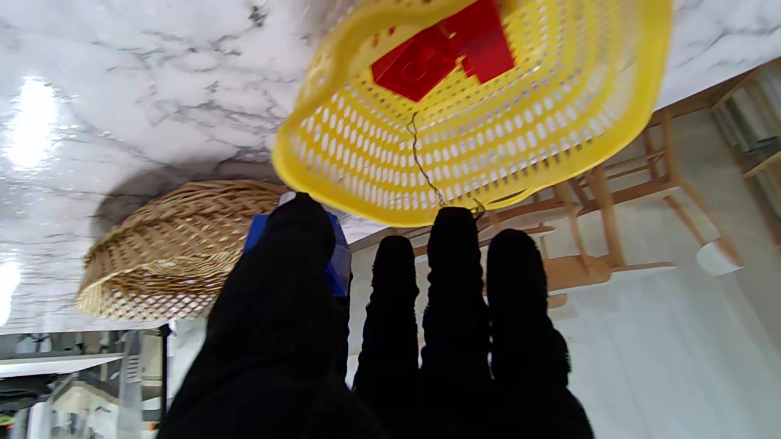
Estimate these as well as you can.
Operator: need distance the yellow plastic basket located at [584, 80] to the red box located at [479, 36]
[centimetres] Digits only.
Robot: 8.4
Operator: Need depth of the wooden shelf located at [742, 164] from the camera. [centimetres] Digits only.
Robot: 52.1
